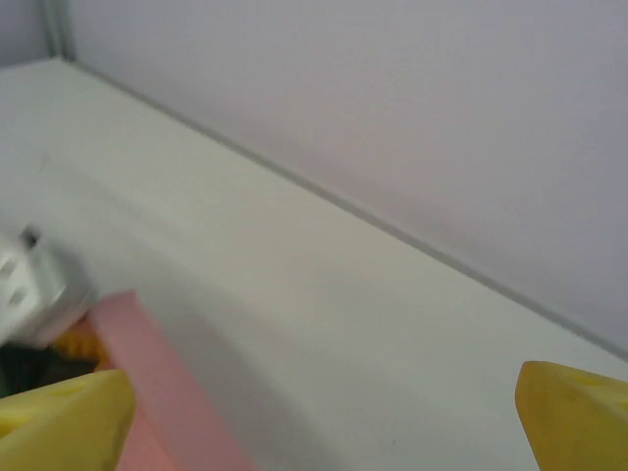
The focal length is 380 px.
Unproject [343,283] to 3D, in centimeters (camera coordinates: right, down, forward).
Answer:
(3.4, 5.8, 46.5)

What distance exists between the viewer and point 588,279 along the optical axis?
459 millimetres

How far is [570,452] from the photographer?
0.076 m

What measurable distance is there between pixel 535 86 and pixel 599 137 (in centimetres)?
8.0

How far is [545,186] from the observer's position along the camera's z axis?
0.427m

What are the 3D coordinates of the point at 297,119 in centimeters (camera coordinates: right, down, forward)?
(-2.5, -16.1, 53.2)

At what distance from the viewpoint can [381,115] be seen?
473 millimetres

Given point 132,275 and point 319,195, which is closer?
point 132,275

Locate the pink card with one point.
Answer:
[156,382]

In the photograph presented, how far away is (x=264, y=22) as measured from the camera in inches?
18.80

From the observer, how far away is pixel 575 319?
0.497 m

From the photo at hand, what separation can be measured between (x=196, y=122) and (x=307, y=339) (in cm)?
41.0

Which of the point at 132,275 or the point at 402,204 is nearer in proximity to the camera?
the point at 132,275

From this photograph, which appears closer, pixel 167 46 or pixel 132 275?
pixel 132 275

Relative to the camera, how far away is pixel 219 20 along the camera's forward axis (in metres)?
0.505

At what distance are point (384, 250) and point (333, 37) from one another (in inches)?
10.81

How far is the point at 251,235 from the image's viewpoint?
1.575 feet

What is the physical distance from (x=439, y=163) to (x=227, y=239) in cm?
27.6
